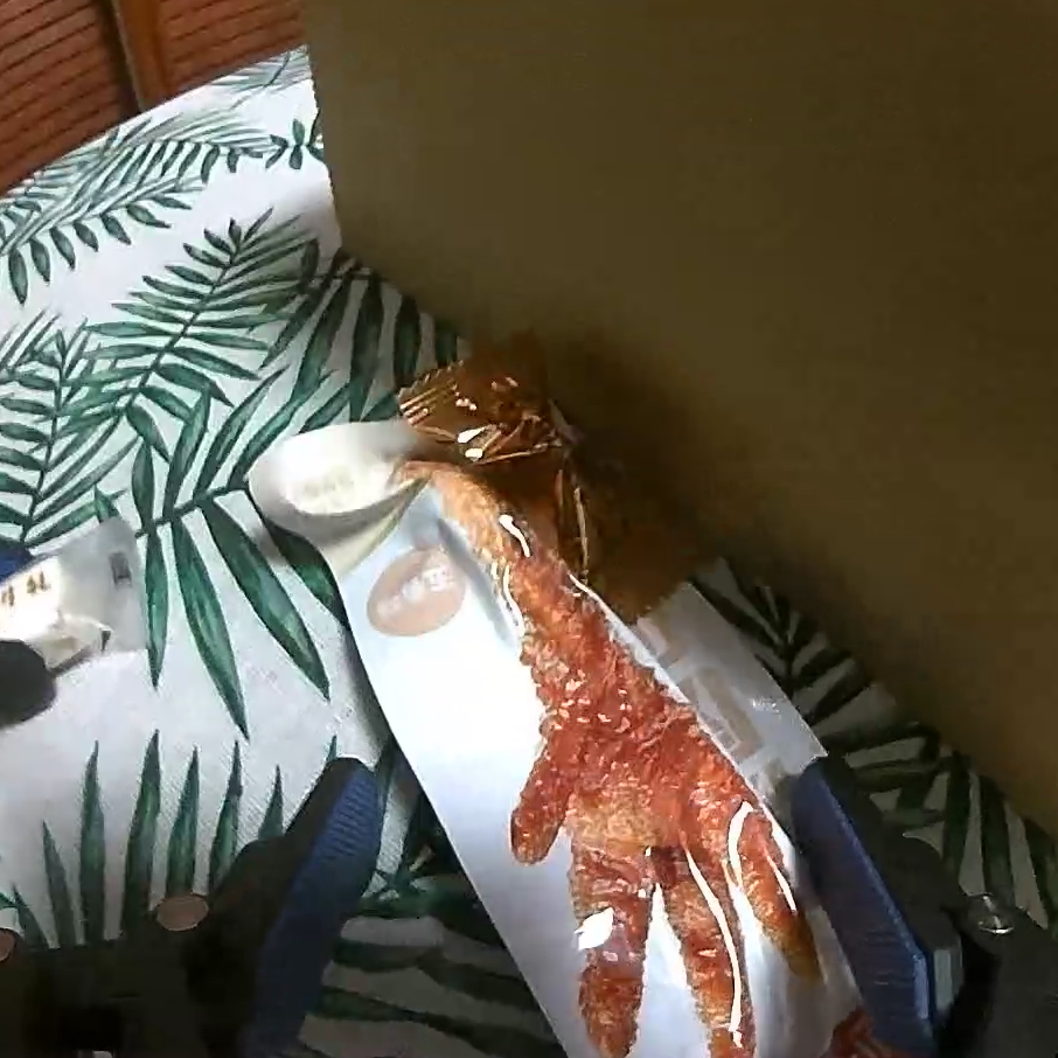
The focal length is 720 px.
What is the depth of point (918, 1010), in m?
0.063
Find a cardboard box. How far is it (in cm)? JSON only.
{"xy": [983, 317], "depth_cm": 7.1}
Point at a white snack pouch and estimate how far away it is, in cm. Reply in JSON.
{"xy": [606, 775], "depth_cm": 10.4}
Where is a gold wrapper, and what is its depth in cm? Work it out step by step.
Position in the image: (489, 406)
Opposite edges: (451, 364), (685, 578)
Size in pixels = sqrt((685 - 451)^2 + (578 - 364)^2) = 317 px
True size: about 6.2 cm
Depth = focal length * true size / size in pixels = 720 * 6.2 / 317 = 14.1 cm
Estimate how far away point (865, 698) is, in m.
0.135
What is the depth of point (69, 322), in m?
0.181
